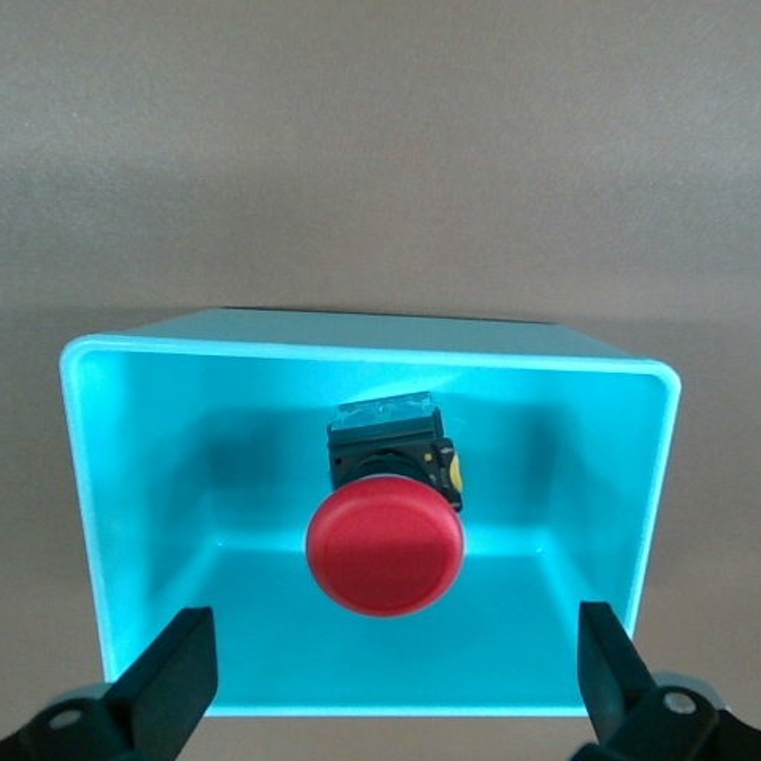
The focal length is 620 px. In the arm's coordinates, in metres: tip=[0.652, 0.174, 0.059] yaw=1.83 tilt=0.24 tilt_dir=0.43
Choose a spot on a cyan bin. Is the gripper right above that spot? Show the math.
Cyan bin: pixel (649, 474)
Where the gripper would land: (403, 493)
Error right in the image: about 0.064 m
Error up in the image: about 0.040 m
Image right, in the arm's axes = (cos(yaw), sin(yaw)) = (cos(1.83), sin(1.83)) = (-0.256, 0.967)
Image up, in the arm's axes = (-sin(yaw), cos(yaw)) = (-0.967, -0.256)
Move = error right * image right + error up * image up = 0.064 * (-0.256, 0.967) + 0.040 * (-0.967, -0.256) = (-0.055, 0.052) m
Goal = tip + move = (0.652, 0.174) + (-0.055, 0.052) = (0.597, 0.226) m
Length of the move = sqrt((-0.055)^2 + 0.052^2) = 0.076 m
Lined up (within 0.02 m)? 0.076 >= 0.02, so no
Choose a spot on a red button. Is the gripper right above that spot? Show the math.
Red button: pixel (384, 552)
Where the gripper would land: (403, 493)
Error right in the image: about -0.002 m
Error up in the image: about 0.026 m (as if seen from straight overhead; perspective puts the point's pixel below the landing spot)
Image right, in the arm's axes = (cos(yaw), sin(yaw)) = (cos(1.83), sin(1.83)) = (-0.256, 0.967)
Image up, in the arm's axes = (-sin(yaw), cos(yaw)) = (-0.967, -0.256)
Move = error right * image right + error up * image up = -0.002 * (-0.256, 0.967) + 0.026 * (-0.967, -0.256) = (-0.025, -0.009) m
Goal = tip + move = (0.652, 0.174) + (-0.025, -0.009) = (0.627, 0.165) m
Length of the move = sqrt((-0.025)^2 + (-0.009)^2) = 0.027 m
Lined up (within 0.02 m)? 0.027 >= 0.02, so no
